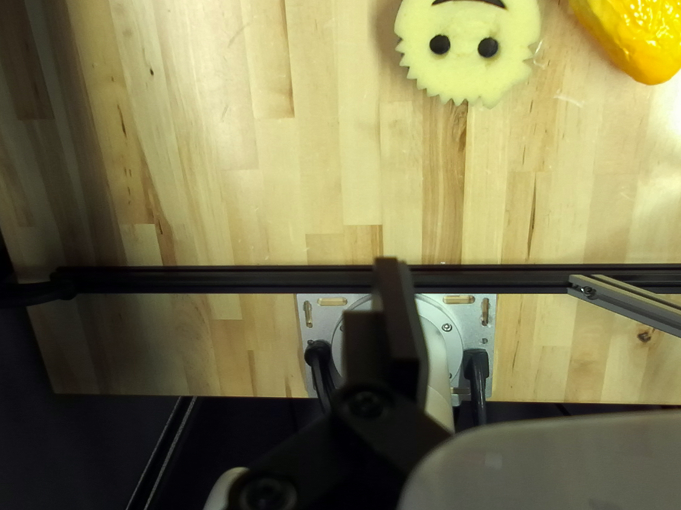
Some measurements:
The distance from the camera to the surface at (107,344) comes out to 66.4 cm.
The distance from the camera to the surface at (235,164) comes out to 56.5 cm.
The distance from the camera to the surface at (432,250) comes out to 58.4 cm.
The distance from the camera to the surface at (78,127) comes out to 56.4 cm.
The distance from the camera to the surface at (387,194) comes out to 56.5 cm.
